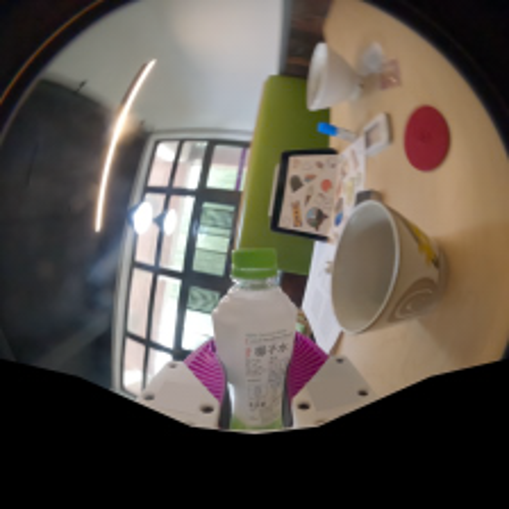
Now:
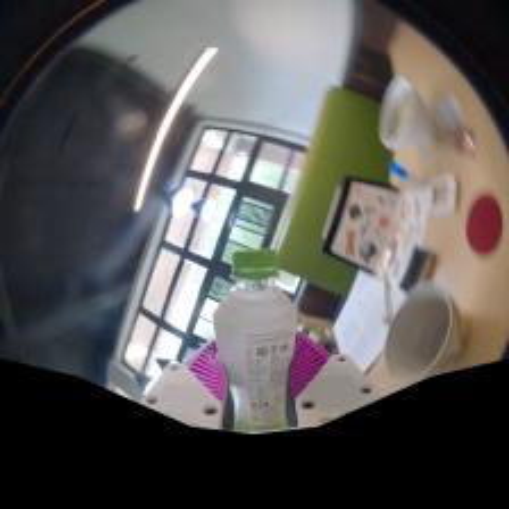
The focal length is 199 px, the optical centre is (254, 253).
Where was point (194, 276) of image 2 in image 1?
[170, 291]
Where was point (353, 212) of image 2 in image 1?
[294, 184]
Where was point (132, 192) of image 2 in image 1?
[96, 217]
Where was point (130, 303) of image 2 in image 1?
[115, 329]
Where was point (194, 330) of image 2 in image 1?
[181, 344]
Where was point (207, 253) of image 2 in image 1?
[178, 265]
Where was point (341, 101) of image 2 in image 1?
[280, 88]
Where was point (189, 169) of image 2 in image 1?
[147, 185]
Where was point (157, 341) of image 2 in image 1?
[149, 362]
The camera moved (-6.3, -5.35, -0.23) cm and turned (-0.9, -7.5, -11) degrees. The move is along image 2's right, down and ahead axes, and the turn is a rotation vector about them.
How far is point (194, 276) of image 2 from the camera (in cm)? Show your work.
Match in image 1: (170, 291)
Lens distortion: too large to triangulate
Depth by eye ≈ 317.8 cm
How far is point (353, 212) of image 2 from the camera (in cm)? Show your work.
Match in image 1: (294, 184)
Lens distortion: too large to triangulate
Depth by eye ≈ 49.0 cm
